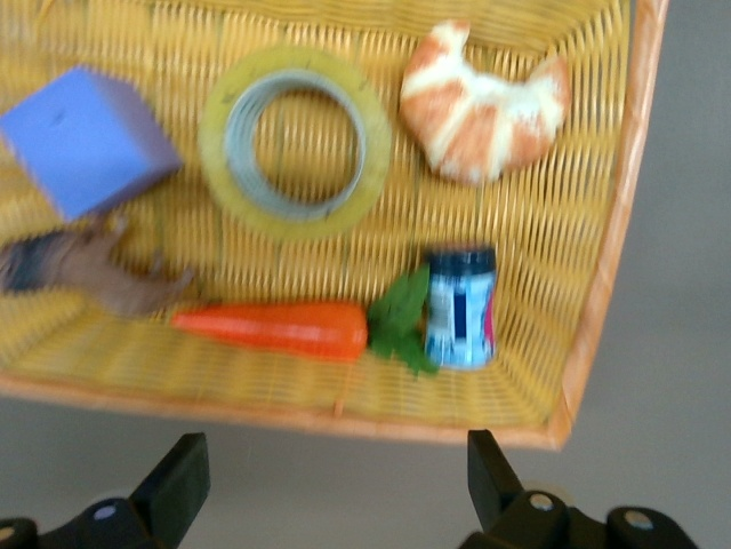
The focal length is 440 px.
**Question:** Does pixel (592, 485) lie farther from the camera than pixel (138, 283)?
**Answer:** yes

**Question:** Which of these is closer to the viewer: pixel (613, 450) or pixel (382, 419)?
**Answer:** pixel (382, 419)

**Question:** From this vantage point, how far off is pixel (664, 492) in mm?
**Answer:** 375 millimeters

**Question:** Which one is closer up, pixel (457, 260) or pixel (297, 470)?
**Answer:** pixel (457, 260)

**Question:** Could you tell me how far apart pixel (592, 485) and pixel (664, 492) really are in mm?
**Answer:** 62 millimeters

